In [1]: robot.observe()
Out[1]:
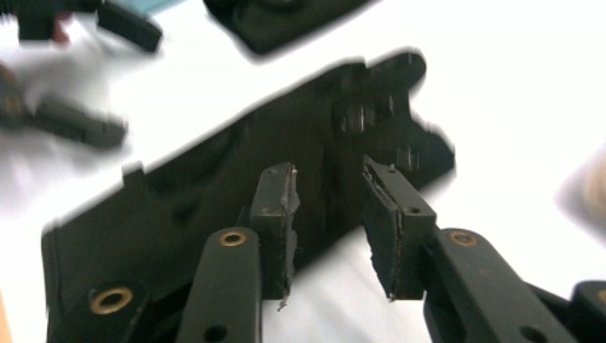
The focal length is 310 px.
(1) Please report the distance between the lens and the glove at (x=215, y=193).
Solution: Approx. 5.7 inches.
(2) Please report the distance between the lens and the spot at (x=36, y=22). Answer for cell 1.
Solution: Approx. 7.5 inches.
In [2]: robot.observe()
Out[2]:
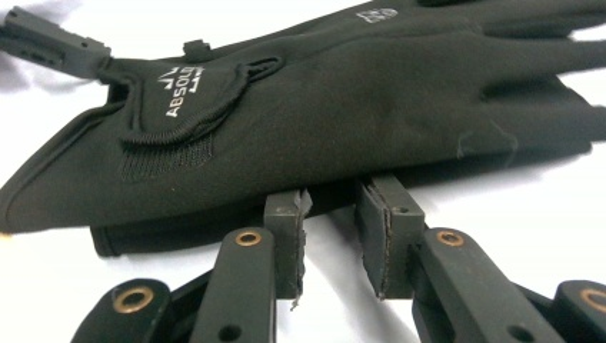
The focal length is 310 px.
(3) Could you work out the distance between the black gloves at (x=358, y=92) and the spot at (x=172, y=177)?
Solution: Approx. 2.3 inches.
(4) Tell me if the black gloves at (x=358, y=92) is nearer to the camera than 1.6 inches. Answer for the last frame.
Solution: Nope.
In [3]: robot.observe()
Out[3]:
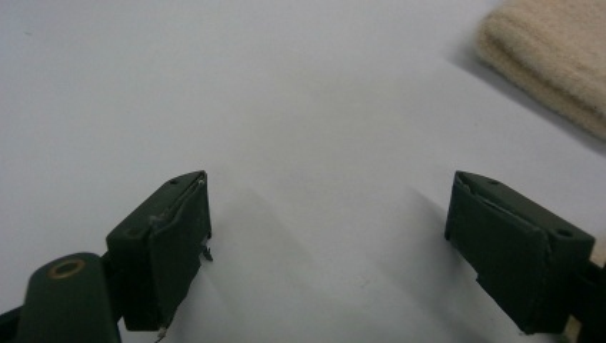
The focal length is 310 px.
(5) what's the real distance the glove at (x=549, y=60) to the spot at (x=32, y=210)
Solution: Approx. 7.7 inches.
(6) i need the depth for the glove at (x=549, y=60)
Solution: Approx. 4.6 inches.
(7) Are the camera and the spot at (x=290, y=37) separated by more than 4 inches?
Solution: Yep.
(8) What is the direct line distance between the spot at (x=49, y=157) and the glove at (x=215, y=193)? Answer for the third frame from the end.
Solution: Approx. 4.7 inches.
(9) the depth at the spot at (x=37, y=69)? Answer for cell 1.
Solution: Approx. 9.1 inches.
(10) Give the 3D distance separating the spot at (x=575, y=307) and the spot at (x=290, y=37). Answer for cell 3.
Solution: Approx. 5.5 inches.
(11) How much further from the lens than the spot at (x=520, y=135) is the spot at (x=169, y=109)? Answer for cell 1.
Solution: Approx. 1.5 inches.
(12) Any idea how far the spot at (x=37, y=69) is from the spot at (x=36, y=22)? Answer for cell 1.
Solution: Approx. 2.1 inches.
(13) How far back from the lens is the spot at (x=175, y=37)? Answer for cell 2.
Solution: Approx. 7.3 inches.
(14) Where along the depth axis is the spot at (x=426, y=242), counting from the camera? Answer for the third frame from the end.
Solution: Approx. 2.8 inches.
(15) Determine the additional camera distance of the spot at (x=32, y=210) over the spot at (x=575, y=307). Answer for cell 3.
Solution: Approx. 1.9 inches.
